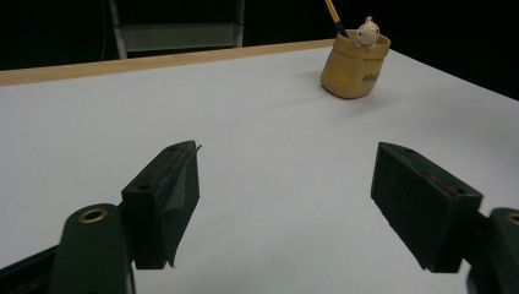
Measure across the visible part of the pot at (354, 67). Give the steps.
Real span ≈ 7.5 cm
Opposite edges: (331, 53), (379, 74)
Apparent span = √((379 − 331)² + (74 − 53)²) = 52 px
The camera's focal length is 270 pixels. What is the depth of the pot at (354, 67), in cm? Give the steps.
Distance from the camera = focal length × real span / apparent span = 270 × 7.5 / 52 = 38.9 cm
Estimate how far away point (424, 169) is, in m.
0.078
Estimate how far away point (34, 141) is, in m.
0.243
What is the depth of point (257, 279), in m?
0.170
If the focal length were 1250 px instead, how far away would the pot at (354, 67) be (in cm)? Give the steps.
Distance from the camera = focal length × real span / apparent span = 1250 × 7.5 / 52 = 180.3 cm
